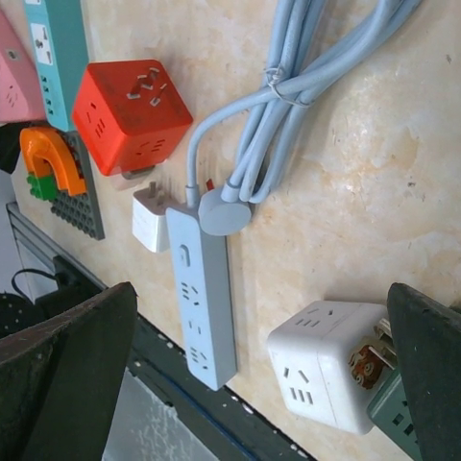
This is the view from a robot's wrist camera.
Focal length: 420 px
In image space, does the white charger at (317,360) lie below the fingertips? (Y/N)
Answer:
Y
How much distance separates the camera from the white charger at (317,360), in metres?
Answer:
0.220
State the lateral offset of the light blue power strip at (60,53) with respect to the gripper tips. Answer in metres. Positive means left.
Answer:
0.189
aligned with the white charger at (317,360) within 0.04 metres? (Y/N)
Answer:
N
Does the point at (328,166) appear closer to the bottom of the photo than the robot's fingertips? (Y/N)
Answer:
N
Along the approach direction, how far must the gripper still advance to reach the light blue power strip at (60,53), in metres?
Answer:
0.284
